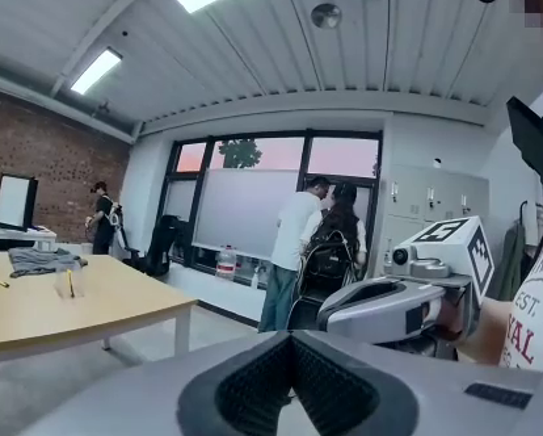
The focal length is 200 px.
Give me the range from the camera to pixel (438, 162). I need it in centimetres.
135.6
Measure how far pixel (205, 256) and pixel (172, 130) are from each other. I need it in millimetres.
2353
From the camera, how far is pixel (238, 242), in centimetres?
282.7
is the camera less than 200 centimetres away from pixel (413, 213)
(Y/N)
Y.
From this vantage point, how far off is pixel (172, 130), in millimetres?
3353
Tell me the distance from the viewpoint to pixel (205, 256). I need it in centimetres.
309.1
